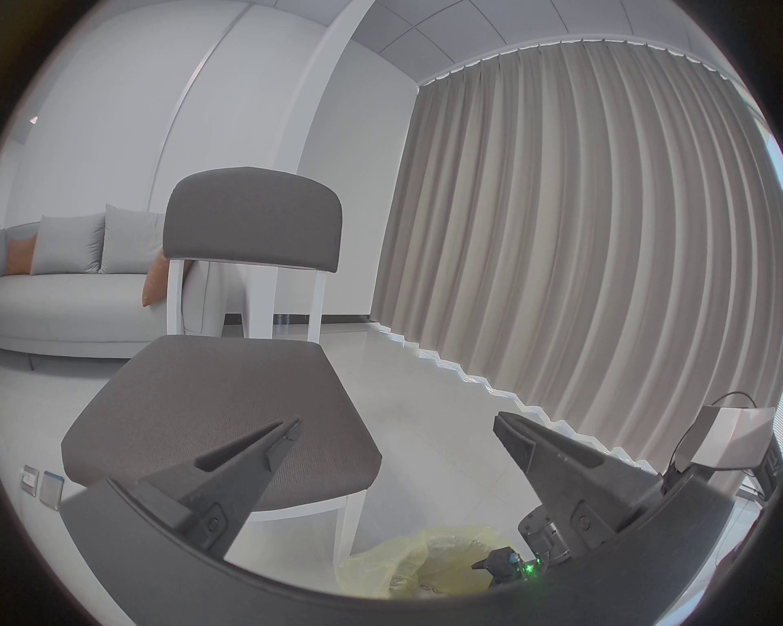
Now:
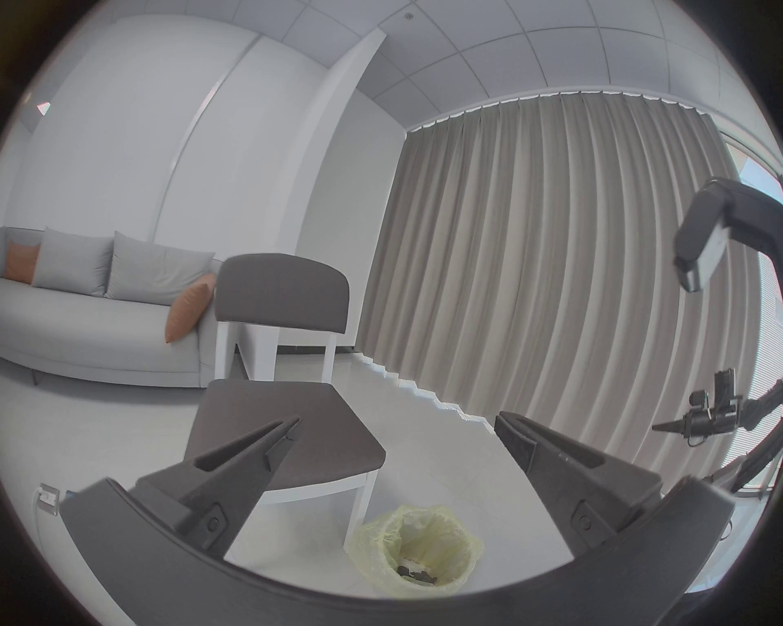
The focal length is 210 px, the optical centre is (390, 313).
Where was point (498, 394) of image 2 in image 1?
[532, 367]
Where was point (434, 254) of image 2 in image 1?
[457, 208]
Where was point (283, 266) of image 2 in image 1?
[252, 181]
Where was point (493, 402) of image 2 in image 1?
[526, 376]
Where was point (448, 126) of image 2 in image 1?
[464, 76]
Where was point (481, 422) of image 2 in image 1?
[511, 399]
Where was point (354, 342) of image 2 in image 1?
[369, 311]
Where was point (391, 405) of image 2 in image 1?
[409, 379]
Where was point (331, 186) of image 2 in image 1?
[337, 141]
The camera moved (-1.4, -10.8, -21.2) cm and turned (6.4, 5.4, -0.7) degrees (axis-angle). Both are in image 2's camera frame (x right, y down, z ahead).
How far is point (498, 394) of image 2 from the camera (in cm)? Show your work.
In image 1: (532, 367)
Lens distortion: too large to triangulate
Depth by eye ≈ 135.2 cm
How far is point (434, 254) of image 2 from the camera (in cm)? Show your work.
In image 1: (457, 208)
Lens distortion: too large to triangulate
Depth by eye ≈ 182.7 cm
